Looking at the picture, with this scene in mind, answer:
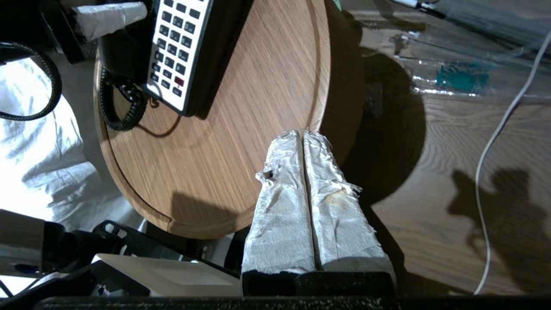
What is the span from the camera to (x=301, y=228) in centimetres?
7.8

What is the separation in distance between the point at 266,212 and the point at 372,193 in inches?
33.74

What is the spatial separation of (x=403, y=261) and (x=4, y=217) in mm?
961

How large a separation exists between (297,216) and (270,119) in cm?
22.3

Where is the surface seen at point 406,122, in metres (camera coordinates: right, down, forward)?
(0.378, -0.102, 0.804)

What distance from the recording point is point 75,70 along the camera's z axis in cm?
59.4

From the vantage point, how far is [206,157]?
1.149ft

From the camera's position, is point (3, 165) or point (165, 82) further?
point (3, 165)

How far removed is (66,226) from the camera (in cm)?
66.1

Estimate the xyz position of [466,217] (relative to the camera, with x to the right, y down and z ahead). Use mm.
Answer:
(520, 166, 750)

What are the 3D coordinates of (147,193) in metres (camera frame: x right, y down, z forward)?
(-0.199, 0.055, 0.421)

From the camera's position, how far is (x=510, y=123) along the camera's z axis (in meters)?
0.68

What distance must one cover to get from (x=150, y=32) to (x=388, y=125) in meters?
0.70

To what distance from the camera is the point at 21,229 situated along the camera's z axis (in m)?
0.47

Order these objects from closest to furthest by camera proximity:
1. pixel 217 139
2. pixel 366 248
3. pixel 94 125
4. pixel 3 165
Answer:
1. pixel 366 248
2. pixel 217 139
3. pixel 3 165
4. pixel 94 125

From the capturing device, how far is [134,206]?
1.388 feet

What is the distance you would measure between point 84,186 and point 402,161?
855mm

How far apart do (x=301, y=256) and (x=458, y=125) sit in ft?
2.72

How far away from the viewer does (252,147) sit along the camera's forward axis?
31.2cm

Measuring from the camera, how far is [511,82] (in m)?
0.60

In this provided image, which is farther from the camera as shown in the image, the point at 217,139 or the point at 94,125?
the point at 94,125

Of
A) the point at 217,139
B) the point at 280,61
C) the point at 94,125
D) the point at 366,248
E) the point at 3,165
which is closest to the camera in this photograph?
the point at 366,248
